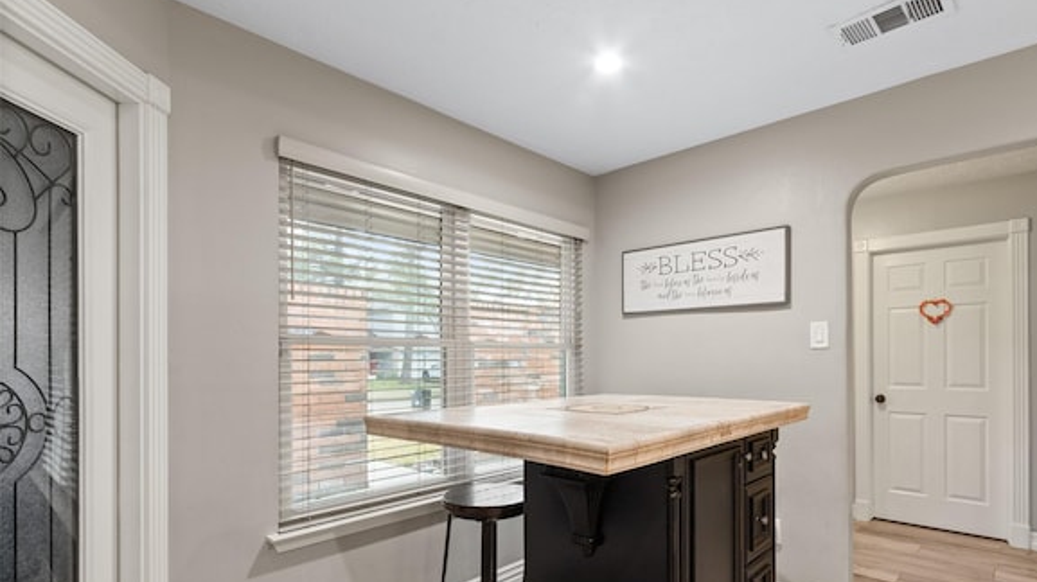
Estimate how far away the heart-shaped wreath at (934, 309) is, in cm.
374.4
